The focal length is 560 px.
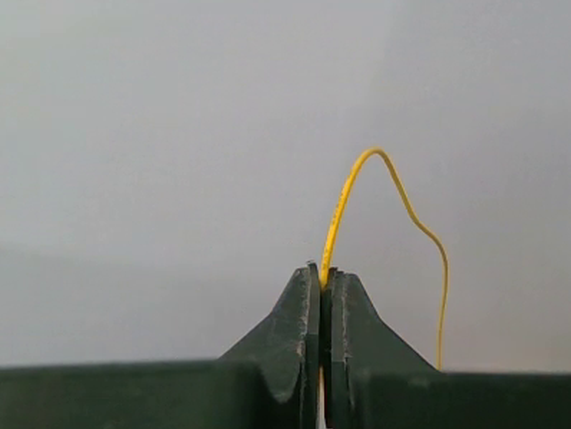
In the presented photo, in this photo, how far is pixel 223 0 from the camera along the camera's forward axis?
452 mm

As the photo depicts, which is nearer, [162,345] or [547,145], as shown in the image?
[547,145]

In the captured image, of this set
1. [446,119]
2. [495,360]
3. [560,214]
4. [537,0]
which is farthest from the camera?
[495,360]

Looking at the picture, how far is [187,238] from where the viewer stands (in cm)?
56.8

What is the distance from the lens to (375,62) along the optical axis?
465 millimetres

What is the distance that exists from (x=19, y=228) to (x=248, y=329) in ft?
0.824

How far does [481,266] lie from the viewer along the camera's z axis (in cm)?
55.5

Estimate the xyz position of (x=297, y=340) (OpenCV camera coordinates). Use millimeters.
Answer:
(2, 21, 95)

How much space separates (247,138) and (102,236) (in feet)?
0.601

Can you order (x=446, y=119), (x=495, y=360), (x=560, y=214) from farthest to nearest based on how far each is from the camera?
1. (x=495, y=360)
2. (x=560, y=214)
3. (x=446, y=119)

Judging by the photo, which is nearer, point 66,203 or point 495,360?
point 66,203

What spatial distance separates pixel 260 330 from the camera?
0.332ft

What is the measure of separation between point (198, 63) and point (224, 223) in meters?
0.155

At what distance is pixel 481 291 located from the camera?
0.571 meters

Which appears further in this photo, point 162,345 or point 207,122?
point 162,345

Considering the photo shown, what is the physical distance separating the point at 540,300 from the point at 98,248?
46.0cm

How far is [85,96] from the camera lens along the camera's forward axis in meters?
0.503

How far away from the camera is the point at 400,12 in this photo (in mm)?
442

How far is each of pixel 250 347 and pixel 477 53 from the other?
424 millimetres

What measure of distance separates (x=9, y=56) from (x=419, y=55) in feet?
1.122

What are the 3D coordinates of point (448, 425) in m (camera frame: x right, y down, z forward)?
(0.009, 0.012, 0.031)

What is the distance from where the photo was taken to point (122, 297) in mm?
610

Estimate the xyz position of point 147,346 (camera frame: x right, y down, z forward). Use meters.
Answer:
(-0.153, 0.147, 0.642)
